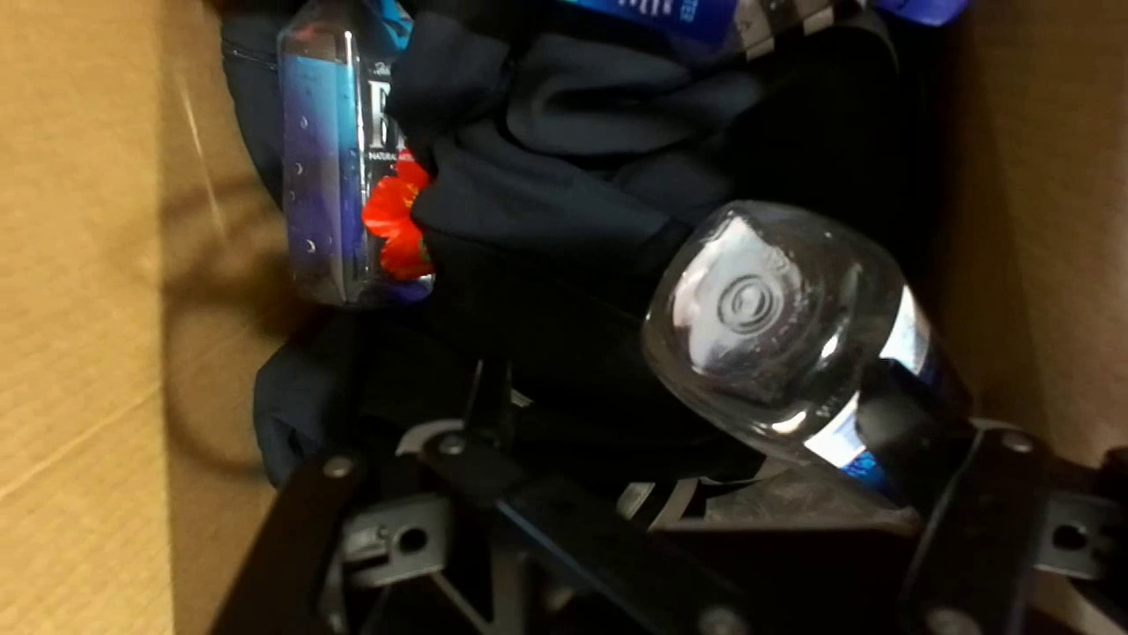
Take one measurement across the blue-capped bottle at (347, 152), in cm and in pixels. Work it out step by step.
Physical size ≈ 5.8 cm
Edges: (284, 157), (403, 149)
Size in pixels = √((403 − 284)² + (157 − 149)²) = 119 px
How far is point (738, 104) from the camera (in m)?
0.219
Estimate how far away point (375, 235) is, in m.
0.303
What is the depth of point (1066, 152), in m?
0.156
